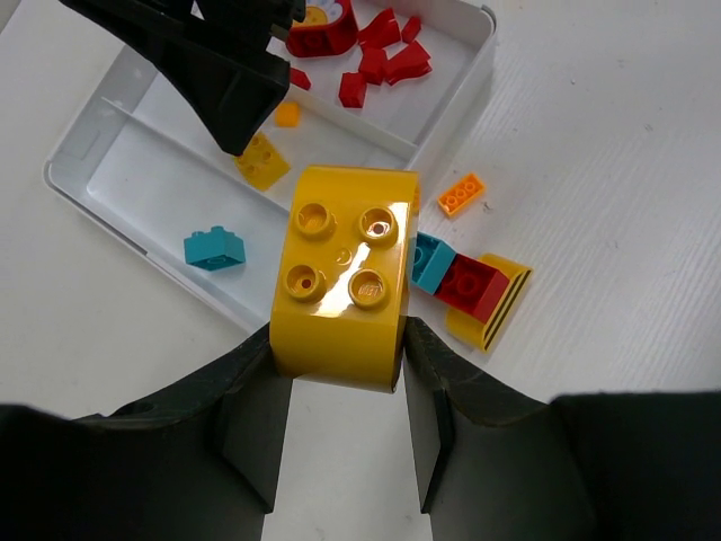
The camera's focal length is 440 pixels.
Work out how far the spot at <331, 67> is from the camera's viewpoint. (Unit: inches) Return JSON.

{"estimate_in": 13.8}

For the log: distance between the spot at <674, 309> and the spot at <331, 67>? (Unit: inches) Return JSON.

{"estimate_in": 11.9}

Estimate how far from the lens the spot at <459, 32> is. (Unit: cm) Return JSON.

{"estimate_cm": 32.1}

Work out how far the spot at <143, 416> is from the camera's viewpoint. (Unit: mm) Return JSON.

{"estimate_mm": 67}

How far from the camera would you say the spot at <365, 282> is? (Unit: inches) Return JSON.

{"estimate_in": 4.3}

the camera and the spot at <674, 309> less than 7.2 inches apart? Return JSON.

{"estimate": false}

